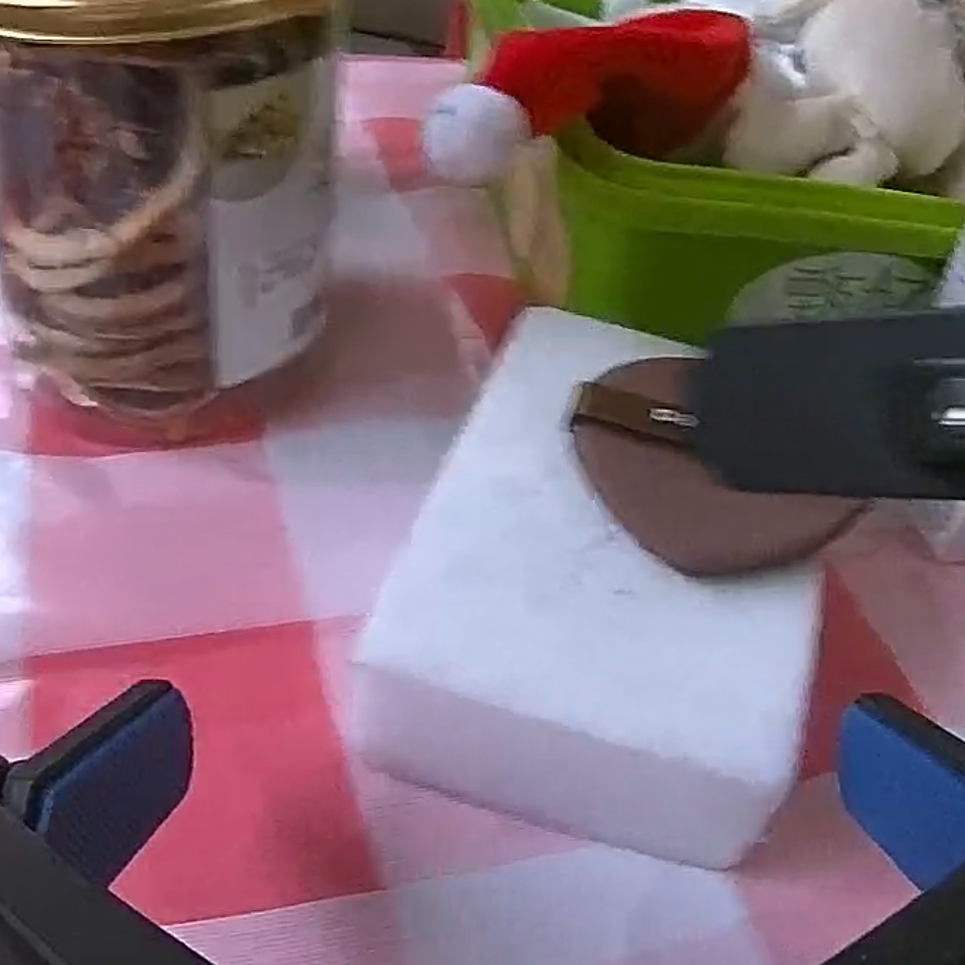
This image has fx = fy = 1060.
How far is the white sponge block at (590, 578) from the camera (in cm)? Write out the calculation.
Real size ~ 6.6 cm
Endpoints: (417, 522), (815, 652)
Size in pixels = sqrt((815 - 417)**2 + (652 - 522)**2) = 419 px
Distance = focal length * real size / size in pixels = 1060 * 6.6 / 419 = 16.7 cm
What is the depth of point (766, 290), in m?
0.226
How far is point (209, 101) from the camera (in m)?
0.176
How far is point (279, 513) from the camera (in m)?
0.209
